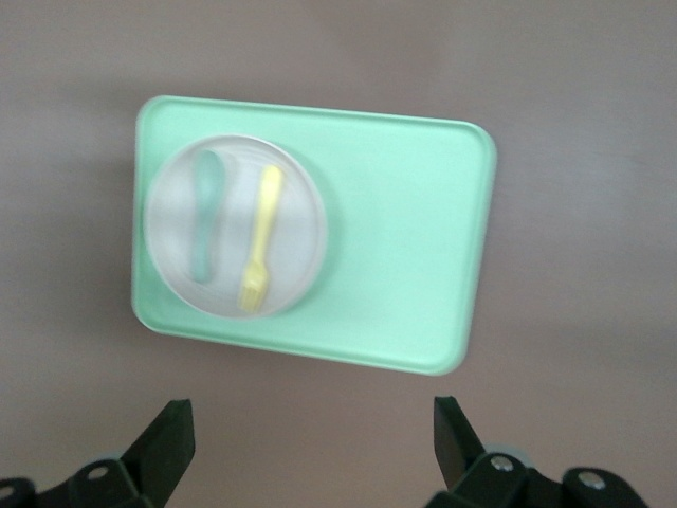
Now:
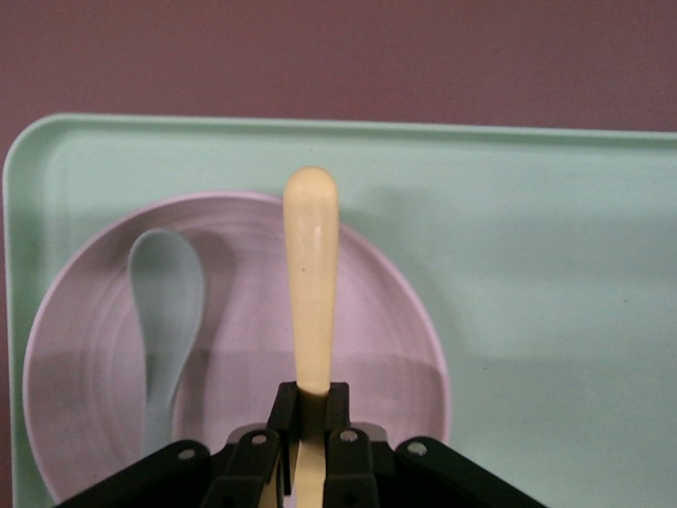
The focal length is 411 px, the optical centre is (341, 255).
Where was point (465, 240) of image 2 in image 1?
[342, 163]
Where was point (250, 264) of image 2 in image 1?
[246, 169]
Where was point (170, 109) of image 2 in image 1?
[214, 95]
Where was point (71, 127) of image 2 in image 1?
[169, 102]
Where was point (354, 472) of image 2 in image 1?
on the gripper
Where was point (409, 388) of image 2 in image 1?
[314, 230]
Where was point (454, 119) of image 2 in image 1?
[340, 106]
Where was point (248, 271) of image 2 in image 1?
[245, 172]
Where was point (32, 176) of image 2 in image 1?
[150, 123]
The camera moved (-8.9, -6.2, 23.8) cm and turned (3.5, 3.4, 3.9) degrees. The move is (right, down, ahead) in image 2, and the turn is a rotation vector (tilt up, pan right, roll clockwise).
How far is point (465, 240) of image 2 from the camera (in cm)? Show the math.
Match in image 1: (342, 163)
Lens distortion: small
With the camera's turn undone = (342, 163) rotated by (-3.5, -3.4, -3.9) degrees = (312, 190)
Shift in x = 312 - 465 = -153 px
Pixels from centre = 312 - 341 = -29 px
Depth = (focal length * move right - pixels from centre * move ahead) / shift = (411 * (-8.9) - (-29) * 23.8) / (-153) = (-3657.9 - (-690.2)) / (-153) = -2967.7 / (-153) = 19.4 cm
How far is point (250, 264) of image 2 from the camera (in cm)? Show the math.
Match in image 1: (246, 169)
Lens distortion: small
With the camera's turn undone = (246, 169) rotated by (-3.5, -3.4, -3.9) degrees = (216, 201)
Shift in y = 201 - 264 = -63 px
Pixels from centre = 201 - 255 = -54 px
Depth = (focal length * move down - pixels from centre * move ahead) / shift = (411 * (-6.2) - (-54) * 23.8) / (-63) = (-2548.2 - (-1285.2)) / (-63) = -1263 / (-63) = 20.0 cm
